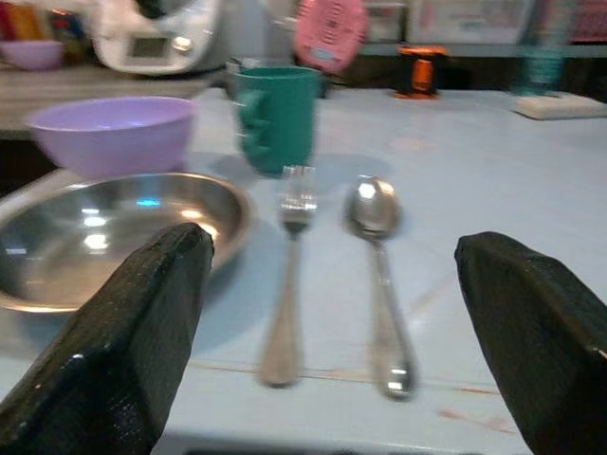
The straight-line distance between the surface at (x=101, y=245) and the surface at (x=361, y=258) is 18 centimeters.
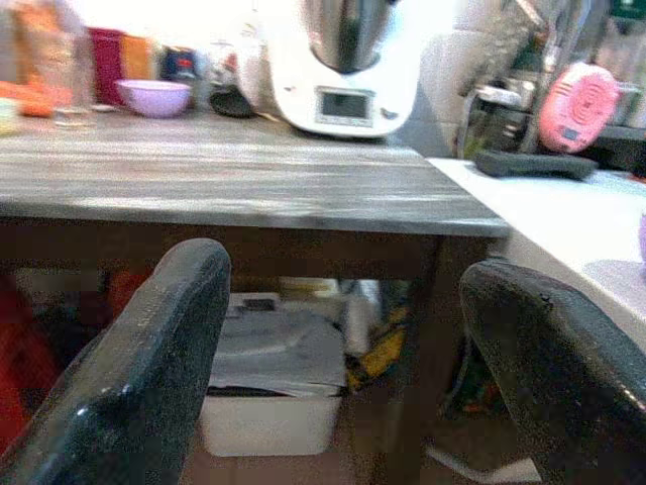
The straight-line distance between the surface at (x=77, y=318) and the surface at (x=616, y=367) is 118 centimeters.
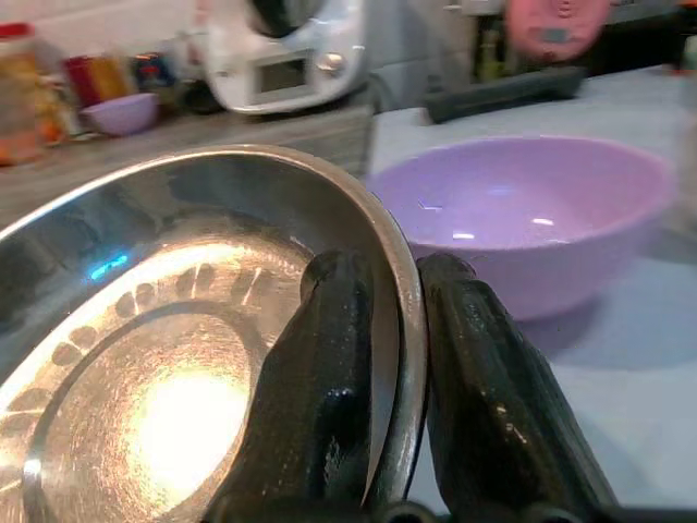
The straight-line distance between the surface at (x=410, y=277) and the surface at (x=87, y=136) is 106 centimeters.
